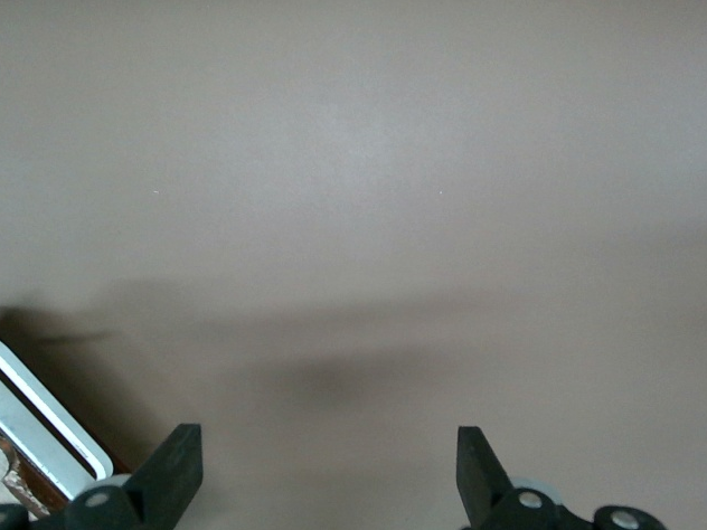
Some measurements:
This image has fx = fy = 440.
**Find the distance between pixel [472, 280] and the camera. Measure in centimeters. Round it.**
53 centimetres

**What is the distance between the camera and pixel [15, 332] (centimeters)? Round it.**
53 centimetres

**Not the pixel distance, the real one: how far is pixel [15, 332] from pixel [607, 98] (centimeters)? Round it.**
76 centimetres

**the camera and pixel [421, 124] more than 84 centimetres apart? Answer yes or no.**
no

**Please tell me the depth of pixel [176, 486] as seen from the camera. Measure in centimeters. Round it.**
13 centimetres

